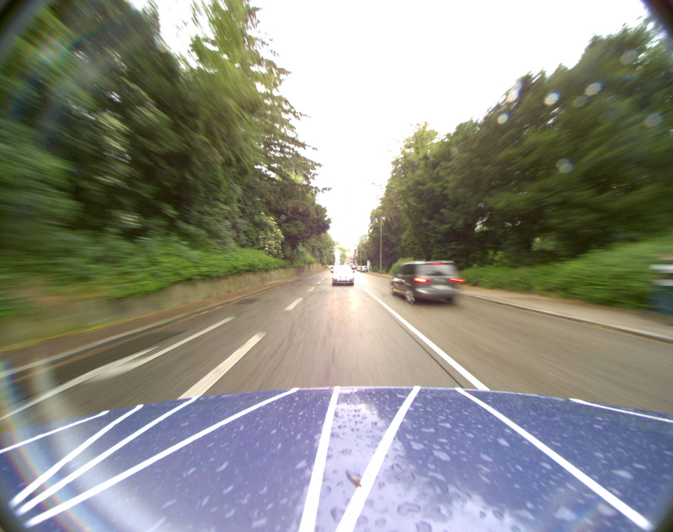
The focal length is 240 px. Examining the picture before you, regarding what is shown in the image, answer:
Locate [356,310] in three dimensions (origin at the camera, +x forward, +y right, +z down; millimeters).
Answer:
(8421, 670, 1493)

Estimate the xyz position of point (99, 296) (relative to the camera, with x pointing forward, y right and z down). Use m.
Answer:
(6.15, -6.20, 0.72)

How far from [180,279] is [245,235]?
10.7 metres

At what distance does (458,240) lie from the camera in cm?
1687

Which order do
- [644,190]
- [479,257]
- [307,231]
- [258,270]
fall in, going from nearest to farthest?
[644,190]
[479,257]
[258,270]
[307,231]

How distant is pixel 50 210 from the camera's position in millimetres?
5001

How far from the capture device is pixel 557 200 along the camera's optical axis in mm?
8743

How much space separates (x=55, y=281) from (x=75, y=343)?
164 cm

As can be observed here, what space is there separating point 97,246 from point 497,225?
17.1 metres

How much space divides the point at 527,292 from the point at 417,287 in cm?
617

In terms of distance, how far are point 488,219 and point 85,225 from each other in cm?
2089

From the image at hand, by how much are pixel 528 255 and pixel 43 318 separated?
55.2ft

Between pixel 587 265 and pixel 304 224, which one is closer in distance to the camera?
pixel 587 265

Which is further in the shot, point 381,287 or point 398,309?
point 381,287

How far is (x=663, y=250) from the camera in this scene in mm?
6481

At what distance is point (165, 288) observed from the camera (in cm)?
815

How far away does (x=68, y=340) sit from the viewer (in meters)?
5.30

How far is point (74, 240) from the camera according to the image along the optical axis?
278 inches

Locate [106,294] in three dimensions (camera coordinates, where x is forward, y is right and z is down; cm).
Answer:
(644, -630, 71)

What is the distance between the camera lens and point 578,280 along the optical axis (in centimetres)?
810

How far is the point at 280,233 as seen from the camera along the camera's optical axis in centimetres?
2313

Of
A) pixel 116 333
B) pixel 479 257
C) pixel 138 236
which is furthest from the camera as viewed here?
pixel 479 257

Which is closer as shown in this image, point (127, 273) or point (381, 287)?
point (127, 273)
